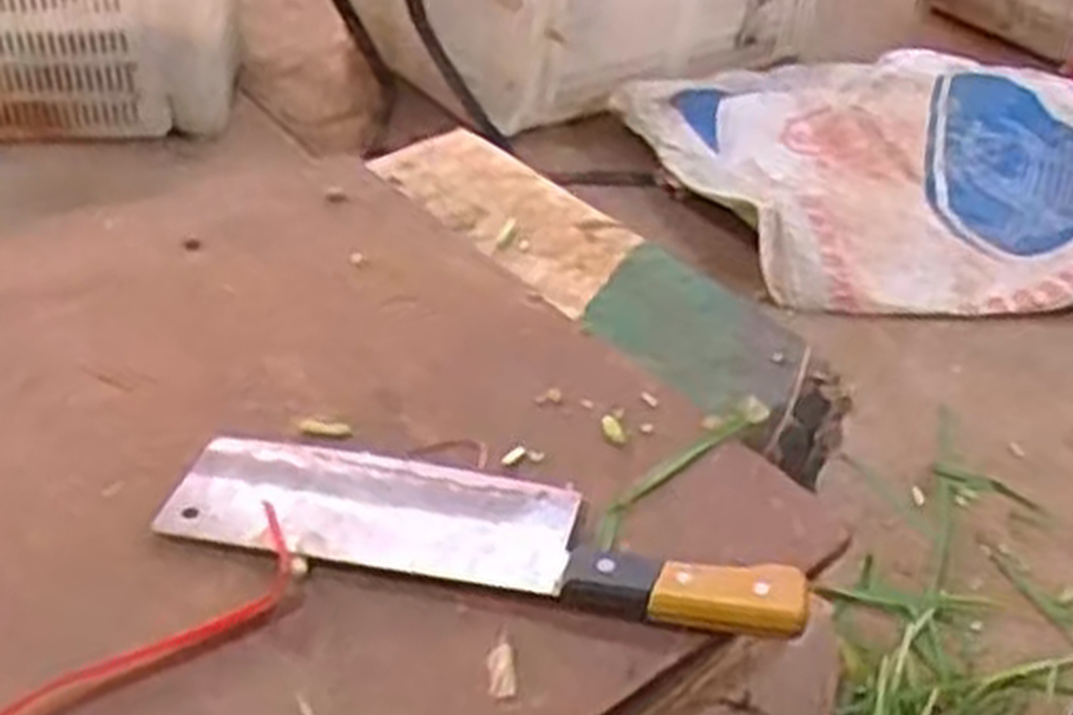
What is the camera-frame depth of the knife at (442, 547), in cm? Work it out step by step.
Edge pixels: (184, 477), (811, 593)
Physical size parallel to the image plane ≈ 27.3 cm
Apparent size = sqrt((811 - 184)^2 + (593 - 477)^2) = 638 px
Focal length ≈ 1300 px
Depth = focal length * physical size / apparent size = 1300 * 27.3 / 638 = 55.6 cm
